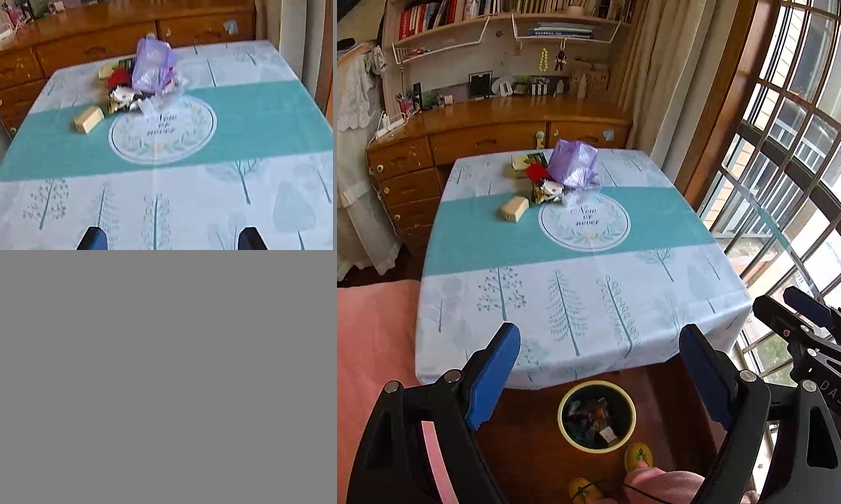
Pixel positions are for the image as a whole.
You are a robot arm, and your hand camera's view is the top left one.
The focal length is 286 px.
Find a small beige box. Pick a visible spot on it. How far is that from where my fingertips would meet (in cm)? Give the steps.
Where the fingertips would meet: pixel (175, 232), depth: about 12.9 cm
Small beige box: pixel (88, 119), depth: about 57.4 cm
Ahead = object depth - fingertip depth = 57.4 - 12.9 = 44.5 cm
Right of the fingertips: about -17.8 cm
Down from the fingertips: about -10.7 cm
Straight-line distance = sqrt(ahead^2 + right^2 + down^2) = sqrt(44.5^2 + (-17.8)^2 + (-10.7)^2) = 49.1 cm
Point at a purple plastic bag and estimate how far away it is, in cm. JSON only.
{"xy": [154, 66], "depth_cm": 54.6}
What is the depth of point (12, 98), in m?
1.18
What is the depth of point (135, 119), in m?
0.58
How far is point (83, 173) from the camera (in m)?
0.49
